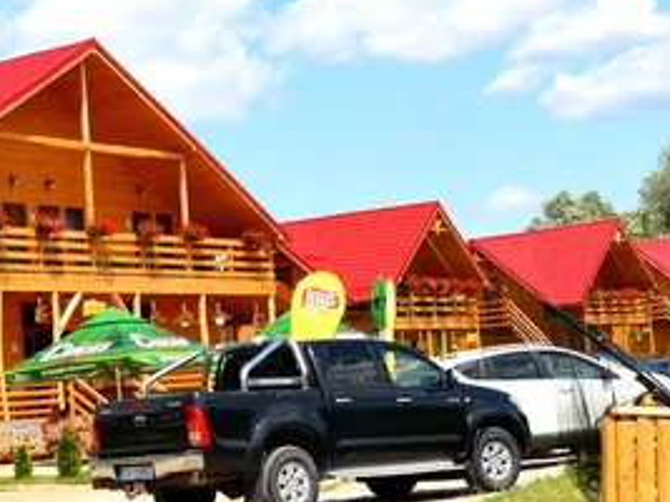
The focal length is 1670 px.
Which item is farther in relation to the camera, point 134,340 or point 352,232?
point 352,232

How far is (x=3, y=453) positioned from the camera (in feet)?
101

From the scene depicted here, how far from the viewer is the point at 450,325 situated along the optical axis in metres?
47.0

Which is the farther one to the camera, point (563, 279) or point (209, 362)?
point (563, 279)

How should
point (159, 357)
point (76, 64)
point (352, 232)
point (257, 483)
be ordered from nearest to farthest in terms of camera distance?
point (257, 483), point (159, 357), point (76, 64), point (352, 232)

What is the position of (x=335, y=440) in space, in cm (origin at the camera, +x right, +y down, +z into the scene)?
(0, 190, 1686)

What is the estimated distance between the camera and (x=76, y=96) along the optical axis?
120 ft

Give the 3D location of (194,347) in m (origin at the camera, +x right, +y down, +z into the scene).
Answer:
(-2.24, 1.54, 26.55)

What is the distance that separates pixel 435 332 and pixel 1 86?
1924 cm

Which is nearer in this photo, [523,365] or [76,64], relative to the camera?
[523,365]

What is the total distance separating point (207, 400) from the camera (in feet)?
52.5

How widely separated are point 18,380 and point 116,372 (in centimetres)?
161

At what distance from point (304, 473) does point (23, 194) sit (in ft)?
69.2

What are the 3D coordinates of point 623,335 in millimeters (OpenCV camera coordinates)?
(9265, 2692, 54188)

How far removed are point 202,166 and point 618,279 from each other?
2115 cm

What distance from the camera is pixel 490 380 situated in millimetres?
20510

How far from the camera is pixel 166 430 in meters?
16.1

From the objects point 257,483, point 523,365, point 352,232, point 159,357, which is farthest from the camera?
point 352,232

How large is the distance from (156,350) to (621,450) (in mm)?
17300

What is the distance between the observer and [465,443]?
18.0 m

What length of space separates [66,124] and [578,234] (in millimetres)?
21197

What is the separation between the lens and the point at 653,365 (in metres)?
30.7

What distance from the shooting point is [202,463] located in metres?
15.9
